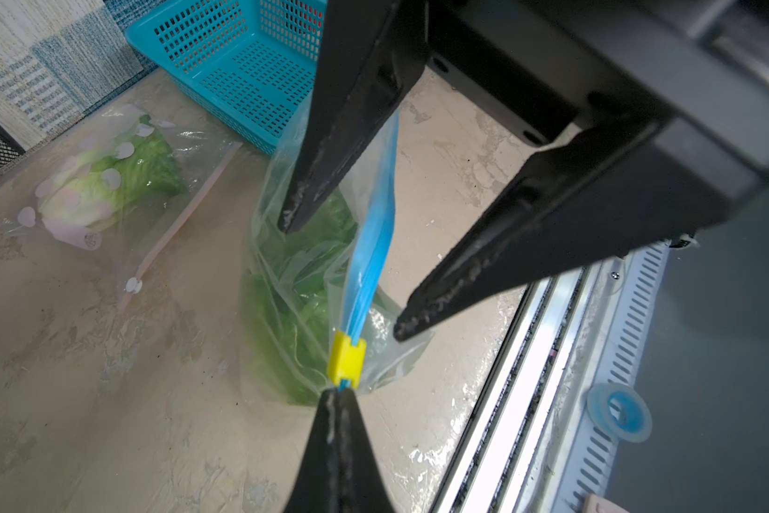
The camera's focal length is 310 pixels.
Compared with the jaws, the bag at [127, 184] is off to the left.
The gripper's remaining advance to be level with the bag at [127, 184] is thirty-one centimetres.
